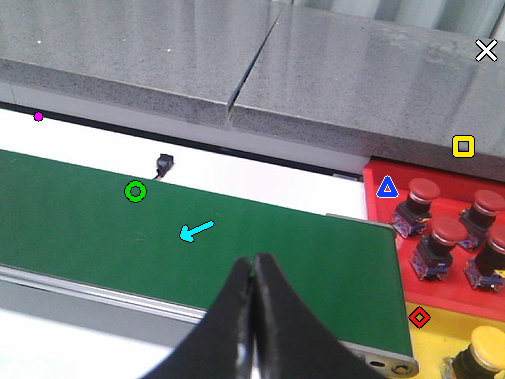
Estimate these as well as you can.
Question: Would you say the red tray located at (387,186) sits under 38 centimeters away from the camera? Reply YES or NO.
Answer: NO

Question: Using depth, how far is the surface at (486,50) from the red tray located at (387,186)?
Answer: 56.8 centimeters

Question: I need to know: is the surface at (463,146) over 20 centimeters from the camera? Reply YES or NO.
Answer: YES

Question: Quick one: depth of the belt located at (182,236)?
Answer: 38.8 centimeters

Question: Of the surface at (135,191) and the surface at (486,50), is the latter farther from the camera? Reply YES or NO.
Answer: YES

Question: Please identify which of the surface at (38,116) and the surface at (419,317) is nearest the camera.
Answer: the surface at (419,317)

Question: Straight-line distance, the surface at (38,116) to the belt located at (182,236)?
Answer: 42.1 centimeters

